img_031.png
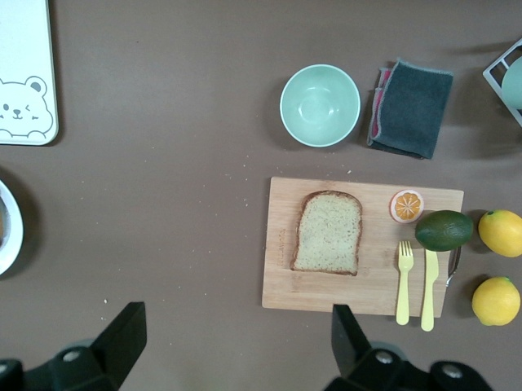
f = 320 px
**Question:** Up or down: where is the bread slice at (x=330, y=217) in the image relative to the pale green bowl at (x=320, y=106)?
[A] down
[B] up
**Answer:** A

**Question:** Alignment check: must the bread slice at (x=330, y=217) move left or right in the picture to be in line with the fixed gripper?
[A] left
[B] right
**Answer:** A

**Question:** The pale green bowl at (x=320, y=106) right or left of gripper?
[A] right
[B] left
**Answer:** A

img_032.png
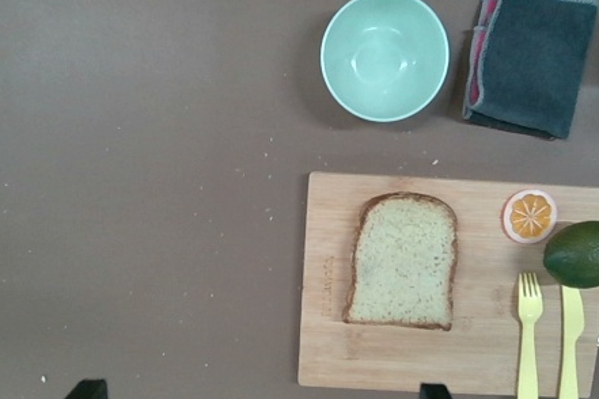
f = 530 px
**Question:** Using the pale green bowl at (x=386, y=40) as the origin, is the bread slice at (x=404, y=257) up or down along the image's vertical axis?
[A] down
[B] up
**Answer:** A

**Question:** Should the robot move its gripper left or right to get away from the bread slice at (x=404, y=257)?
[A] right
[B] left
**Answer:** B

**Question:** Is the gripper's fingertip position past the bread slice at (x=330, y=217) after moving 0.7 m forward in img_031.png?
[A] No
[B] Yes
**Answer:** B

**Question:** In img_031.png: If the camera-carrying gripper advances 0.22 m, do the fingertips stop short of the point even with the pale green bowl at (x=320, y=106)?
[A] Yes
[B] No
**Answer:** A

